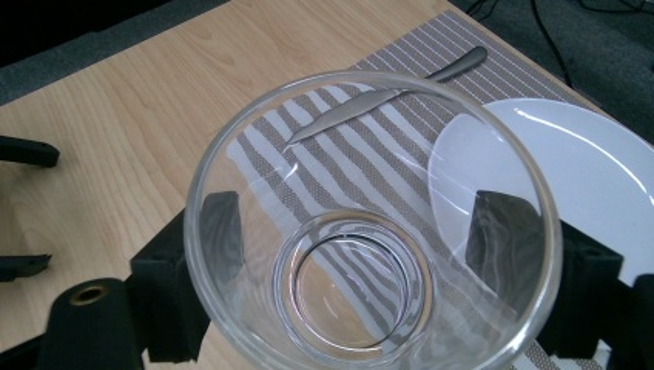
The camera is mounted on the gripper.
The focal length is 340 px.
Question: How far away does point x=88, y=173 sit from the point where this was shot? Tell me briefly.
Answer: Close to 28.8 cm.

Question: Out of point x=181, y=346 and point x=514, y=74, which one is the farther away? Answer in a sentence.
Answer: Point x=514, y=74 is farther.

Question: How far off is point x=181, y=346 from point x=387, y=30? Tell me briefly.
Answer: About 36.8 cm.

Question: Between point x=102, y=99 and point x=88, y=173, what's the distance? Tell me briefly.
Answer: Roughly 8.3 cm.

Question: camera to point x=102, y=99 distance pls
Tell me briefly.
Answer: Close to 32.4 cm.

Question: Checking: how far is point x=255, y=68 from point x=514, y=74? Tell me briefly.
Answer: Roughly 26.0 cm in a straight line.

